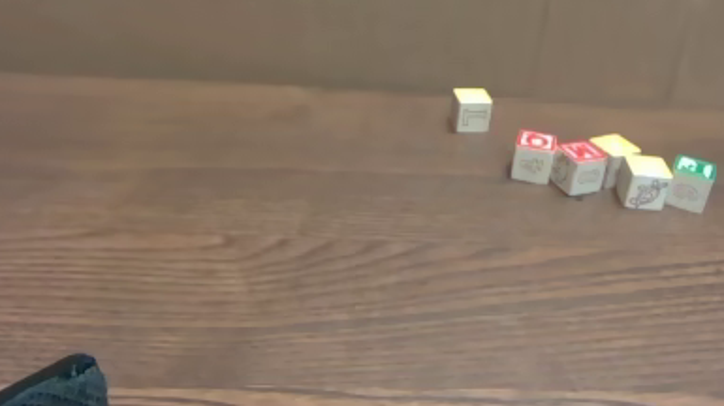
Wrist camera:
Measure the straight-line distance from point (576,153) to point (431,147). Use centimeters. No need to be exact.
12 cm.
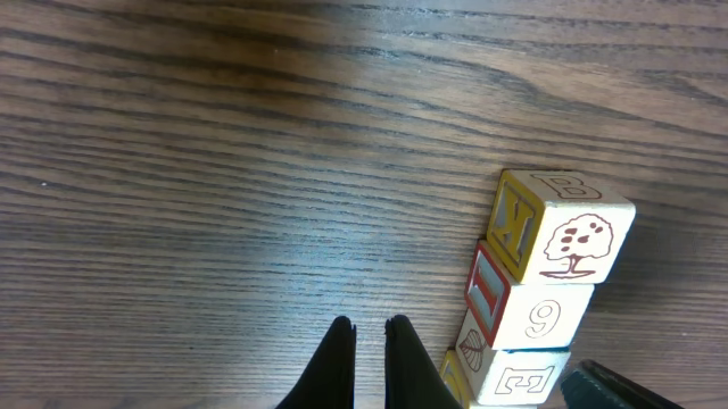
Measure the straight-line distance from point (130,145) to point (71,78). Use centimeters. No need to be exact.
2 cm.
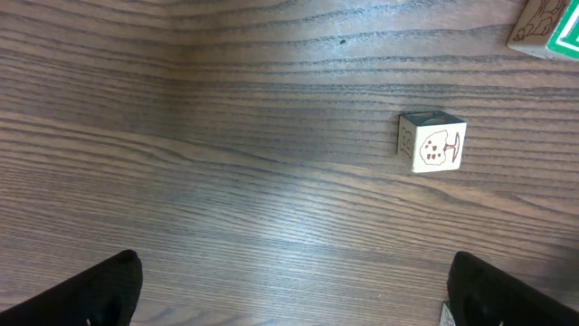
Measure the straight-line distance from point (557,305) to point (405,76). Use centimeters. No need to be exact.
15 cm.
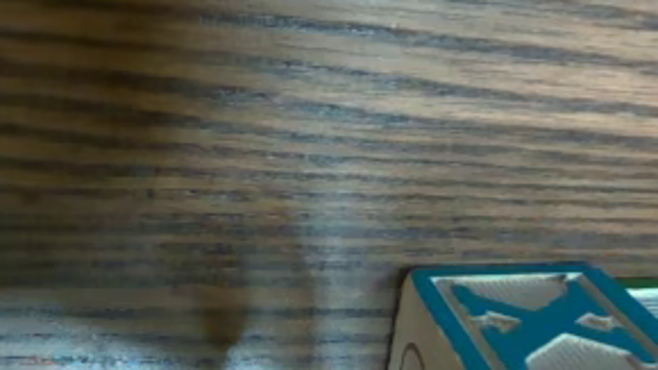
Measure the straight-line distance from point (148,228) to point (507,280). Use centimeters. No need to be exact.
5 cm.
